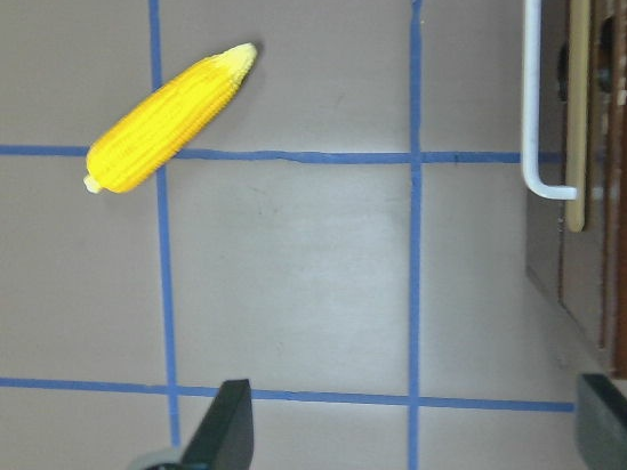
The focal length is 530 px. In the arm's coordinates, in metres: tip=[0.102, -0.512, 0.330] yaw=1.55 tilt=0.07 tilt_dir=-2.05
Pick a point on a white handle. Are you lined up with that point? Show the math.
White handle: at (532, 59)
Spot straight below the gripper: (408, 229)
Offset right in the picture ≈ 0.076 m
Offset up in the picture ≈ 0.126 m
Picture right, in the arm's axes = (cos(yaw), sin(yaw)) = (cos(1.55), sin(1.55)) = (0.021, 1.000)
Picture up, in the arm's axes = (-sin(yaw), cos(yaw)) = (-1.000, 0.021)
Move = offset right × picture right + offset up × picture up = 0.076 × (0.021, 1.000) + 0.126 × (-1.000, 0.021) = (-0.124, 0.079) m
New position = tip + move = (0.102, -0.512) + (-0.124, 0.079) = (-0.022, -0.433) m
Distance to move = √((-0.124)² + 0.079²) = 0.147 m
Lined up (within 0.02 m)? 0.147 ≥ 0.02, so no
